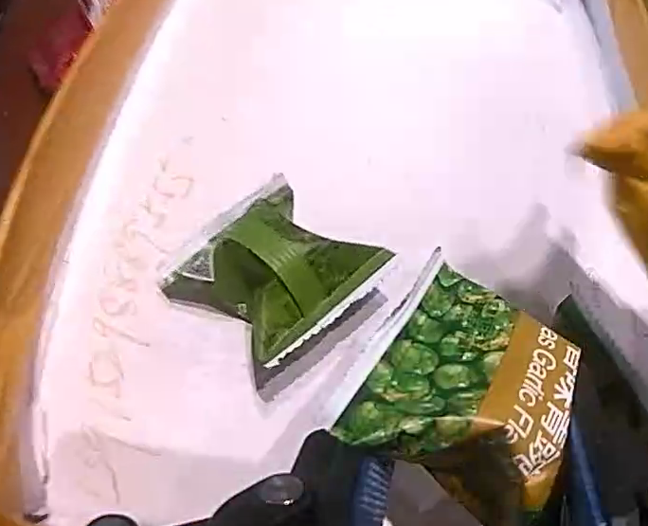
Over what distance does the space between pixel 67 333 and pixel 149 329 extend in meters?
0.029

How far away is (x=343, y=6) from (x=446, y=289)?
0.192 meters

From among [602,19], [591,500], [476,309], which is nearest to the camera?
[591,500]

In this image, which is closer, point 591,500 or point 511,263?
point 591,500

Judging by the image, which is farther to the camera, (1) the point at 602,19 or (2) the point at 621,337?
(1) the point at 602,19

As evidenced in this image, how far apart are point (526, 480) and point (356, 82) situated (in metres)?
0.187

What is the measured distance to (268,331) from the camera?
0.157 metres

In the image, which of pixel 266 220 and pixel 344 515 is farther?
pixel 266 220

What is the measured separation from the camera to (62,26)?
28.9cm

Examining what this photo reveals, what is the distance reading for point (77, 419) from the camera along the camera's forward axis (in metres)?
0.164

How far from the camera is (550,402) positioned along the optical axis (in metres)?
0.095

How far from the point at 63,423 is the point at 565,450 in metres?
0.144

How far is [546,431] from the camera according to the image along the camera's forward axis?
91mm

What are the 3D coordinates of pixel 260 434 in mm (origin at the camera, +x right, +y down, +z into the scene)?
(-20, 49, 165)

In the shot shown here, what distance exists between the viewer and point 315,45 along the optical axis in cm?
24.7

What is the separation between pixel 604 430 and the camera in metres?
0.088

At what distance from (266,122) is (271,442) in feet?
0.396

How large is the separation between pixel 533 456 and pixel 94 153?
18.3 cm

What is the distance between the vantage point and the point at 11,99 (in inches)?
11.01

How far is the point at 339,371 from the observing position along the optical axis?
0.575 ft

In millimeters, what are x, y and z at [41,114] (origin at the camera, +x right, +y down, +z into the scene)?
(-153, -73, 274)

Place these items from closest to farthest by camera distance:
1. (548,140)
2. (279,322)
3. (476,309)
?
1. (476,309)
2. (279,322)
3. (548,140)

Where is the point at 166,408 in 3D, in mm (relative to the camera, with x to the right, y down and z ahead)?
(-49, 43, 168)
